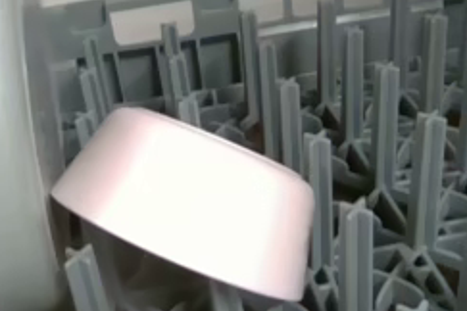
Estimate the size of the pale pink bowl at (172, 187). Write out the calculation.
Real size ≈ 10.0 cm
Edge pixels: (83, 151), (306, 246)
Size in pixels = sqrt((306 - 83)^2 + (246 - 151)^2) = 242 px
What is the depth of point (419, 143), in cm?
29.4
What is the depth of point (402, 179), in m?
0.367
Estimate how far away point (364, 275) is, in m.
0.248
